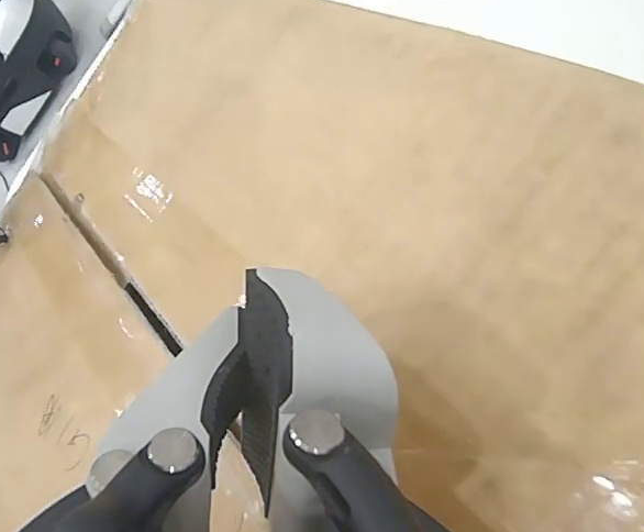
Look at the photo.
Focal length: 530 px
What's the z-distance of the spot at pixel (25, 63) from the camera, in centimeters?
Approx. 180.1 centimeters

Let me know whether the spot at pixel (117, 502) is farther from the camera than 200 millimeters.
No

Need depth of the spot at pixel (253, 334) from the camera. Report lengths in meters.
Approx. 0.114 meters

